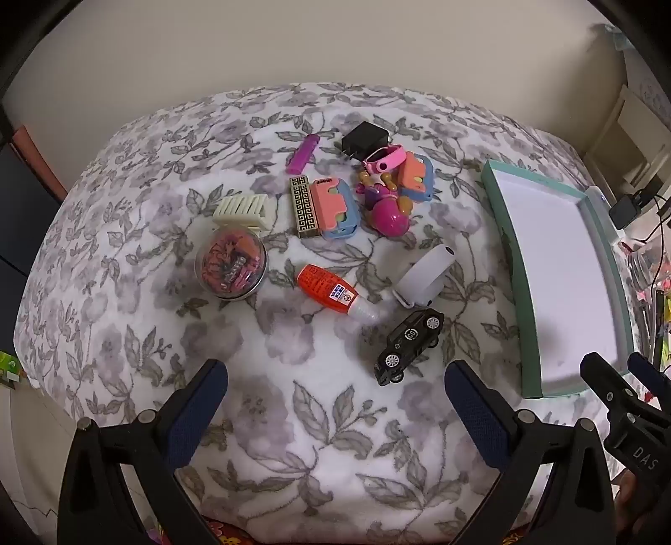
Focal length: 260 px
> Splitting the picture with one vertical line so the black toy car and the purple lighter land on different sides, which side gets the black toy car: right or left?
right
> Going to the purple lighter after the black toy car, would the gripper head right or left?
left
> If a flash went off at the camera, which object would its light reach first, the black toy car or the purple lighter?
the black toy car
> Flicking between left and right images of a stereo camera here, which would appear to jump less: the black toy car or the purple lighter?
the purple lighter
